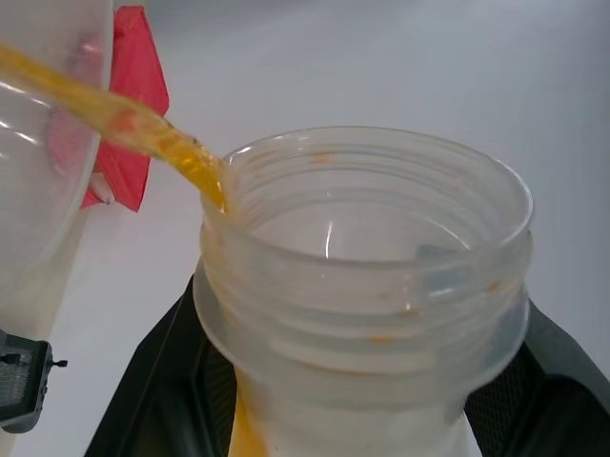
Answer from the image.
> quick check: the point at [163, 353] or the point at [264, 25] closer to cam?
The point at [163, 353].
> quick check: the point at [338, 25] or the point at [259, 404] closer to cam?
The point at [259, 404].
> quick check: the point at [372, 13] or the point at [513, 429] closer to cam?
The point at [513, 429].
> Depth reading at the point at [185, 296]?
Roughly 7.0 centimeters.
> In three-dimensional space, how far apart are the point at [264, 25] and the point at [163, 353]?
Roughly 88.0 centimeters.
